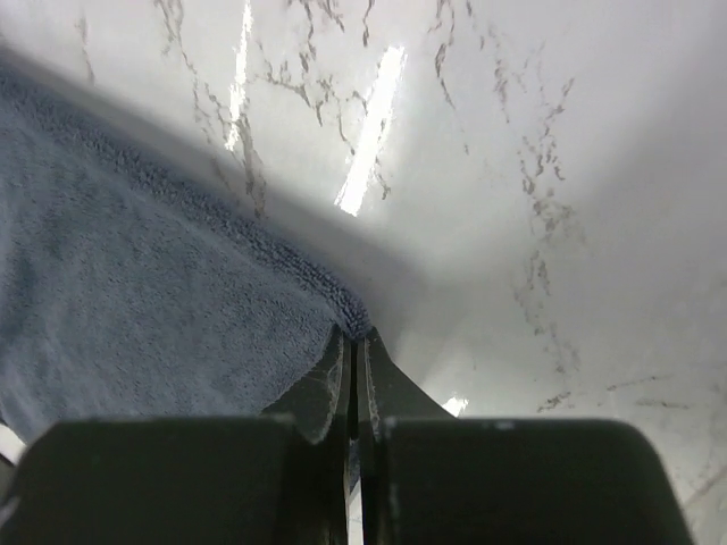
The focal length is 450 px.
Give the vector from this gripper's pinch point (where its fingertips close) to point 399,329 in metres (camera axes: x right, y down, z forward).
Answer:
(0.015, -0.001, 0.008)

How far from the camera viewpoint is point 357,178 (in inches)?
5.45

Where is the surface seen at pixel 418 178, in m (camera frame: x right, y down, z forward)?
(0.017, -0.028, 0.130)

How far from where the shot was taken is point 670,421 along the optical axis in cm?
12.8

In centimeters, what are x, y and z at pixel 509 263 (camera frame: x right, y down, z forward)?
(4.3, -0.3, 12.9)

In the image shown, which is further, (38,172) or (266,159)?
(38,172)

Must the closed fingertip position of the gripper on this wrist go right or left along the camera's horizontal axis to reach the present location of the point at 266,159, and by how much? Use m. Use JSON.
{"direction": "left", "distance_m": 0.030}

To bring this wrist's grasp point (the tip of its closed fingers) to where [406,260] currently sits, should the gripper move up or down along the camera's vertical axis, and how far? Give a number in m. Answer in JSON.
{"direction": "up", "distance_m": 0.025}

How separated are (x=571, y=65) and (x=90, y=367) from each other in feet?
0.919

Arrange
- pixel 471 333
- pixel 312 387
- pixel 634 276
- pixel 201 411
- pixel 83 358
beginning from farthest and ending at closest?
pixel 83 358, pixel 201 411, pixel 471 333, pixel 634 276, pixel 312 387

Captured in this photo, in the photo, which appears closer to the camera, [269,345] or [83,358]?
[269,345]

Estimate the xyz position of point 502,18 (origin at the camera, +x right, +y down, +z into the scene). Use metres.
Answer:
(0.033, -0.060, 0.103)

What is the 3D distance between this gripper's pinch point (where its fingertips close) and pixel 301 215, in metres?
0.045

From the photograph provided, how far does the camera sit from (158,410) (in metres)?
0.245

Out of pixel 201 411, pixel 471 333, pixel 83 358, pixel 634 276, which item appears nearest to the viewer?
pixel 634 276

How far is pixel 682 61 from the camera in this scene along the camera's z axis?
0.093m

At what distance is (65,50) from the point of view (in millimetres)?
169

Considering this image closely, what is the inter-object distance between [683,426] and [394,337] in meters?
0.090

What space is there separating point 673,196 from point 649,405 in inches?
2.47

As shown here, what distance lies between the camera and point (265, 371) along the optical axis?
195 mm

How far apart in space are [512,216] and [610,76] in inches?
1.56

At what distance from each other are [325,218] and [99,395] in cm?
20.9

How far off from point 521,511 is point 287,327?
0.153 metres

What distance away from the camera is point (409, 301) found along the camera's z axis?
0.491 ft

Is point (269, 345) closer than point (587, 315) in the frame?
No

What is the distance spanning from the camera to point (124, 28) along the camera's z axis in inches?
6.01

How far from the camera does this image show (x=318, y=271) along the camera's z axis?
154 mm
